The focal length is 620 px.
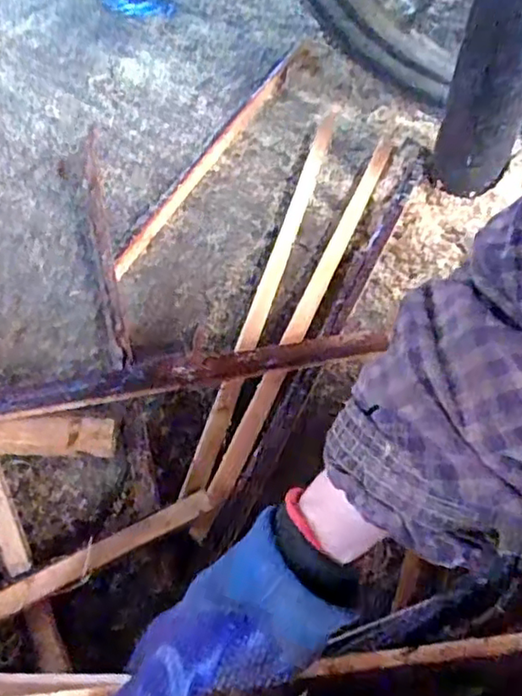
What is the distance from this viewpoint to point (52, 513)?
0.48m

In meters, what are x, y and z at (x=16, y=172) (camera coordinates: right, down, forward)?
(-0.298, -0.213, 0.728)

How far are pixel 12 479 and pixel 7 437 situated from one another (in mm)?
37

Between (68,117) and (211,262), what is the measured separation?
0.33 m

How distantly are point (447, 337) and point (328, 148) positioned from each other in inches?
22.50

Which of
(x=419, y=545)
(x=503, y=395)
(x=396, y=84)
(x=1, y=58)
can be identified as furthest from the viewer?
(x=1, y=58)

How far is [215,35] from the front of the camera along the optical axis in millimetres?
918

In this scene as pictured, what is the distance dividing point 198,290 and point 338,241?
160 millimetres

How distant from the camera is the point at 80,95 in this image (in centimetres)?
82.8

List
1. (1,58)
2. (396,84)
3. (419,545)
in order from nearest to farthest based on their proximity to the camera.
1. (419,545)
2. (396,84)
3. (1,58)

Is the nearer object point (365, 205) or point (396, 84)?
point (365, 205)

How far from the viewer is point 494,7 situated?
52.1 cm

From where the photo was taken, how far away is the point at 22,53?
35.35 inches

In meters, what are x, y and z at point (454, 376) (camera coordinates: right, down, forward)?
(0.074, 0.011, 0.243)

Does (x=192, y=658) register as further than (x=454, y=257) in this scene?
No

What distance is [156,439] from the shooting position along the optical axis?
527mm

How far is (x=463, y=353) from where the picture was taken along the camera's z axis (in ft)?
0.79

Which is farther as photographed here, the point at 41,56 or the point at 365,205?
the point at 41,56

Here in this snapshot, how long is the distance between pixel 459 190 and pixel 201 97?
1.253 feet

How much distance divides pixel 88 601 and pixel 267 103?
2.097 feet

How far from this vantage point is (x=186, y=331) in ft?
1.95

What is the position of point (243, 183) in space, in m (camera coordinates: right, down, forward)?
(-0.021, -0.195, 0.723)

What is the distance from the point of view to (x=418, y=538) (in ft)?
0.90
